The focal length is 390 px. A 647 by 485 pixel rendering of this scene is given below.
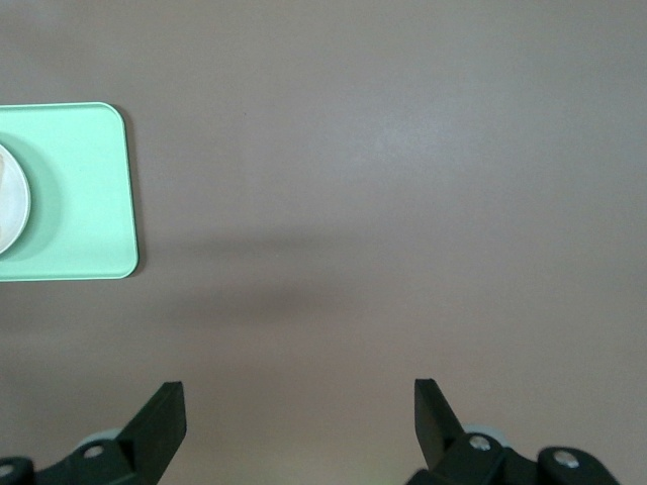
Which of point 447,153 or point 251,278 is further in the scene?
point 251,278

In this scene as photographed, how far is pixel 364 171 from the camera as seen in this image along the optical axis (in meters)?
0.577

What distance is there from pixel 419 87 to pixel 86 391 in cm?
71.9

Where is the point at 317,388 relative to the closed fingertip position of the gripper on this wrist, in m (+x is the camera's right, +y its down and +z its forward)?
(-0.002, 0.175, 0.470)

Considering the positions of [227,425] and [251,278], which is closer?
[251,278]

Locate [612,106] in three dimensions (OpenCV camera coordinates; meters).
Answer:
(0.406, -0.195, 0.550)

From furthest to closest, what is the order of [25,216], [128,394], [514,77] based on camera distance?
[128,394], [25,216], [514,77]

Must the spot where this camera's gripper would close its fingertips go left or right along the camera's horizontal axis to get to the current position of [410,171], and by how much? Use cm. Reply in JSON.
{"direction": "right", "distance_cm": 13.6}

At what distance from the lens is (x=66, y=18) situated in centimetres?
55.9

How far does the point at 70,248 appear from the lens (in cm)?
60.9

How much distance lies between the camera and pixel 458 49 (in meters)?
0.546

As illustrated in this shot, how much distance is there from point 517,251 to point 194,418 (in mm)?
584

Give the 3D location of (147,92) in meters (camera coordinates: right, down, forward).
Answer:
(-0.263, -0.223, 0.571)

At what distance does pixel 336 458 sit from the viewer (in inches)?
25.69

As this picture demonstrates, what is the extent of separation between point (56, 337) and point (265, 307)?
0.353 m

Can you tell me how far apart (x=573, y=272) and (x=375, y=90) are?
40.4 cm

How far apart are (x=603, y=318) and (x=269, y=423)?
0.555m

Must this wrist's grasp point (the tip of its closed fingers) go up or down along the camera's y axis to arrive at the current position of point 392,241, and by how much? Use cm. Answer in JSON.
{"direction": "up", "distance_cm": 6.3}

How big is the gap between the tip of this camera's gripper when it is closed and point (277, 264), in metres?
0.446

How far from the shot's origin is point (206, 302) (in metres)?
0.618

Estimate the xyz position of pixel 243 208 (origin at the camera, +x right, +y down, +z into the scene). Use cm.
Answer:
(-12.5, -5.4, 59.3)

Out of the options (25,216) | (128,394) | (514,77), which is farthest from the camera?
(128,394)

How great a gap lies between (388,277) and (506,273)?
0.589 ft

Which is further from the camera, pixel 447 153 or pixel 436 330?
pixel 436 330

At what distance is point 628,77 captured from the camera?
0.543 m

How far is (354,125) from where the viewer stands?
568 mm

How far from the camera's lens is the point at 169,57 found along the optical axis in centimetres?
56.2
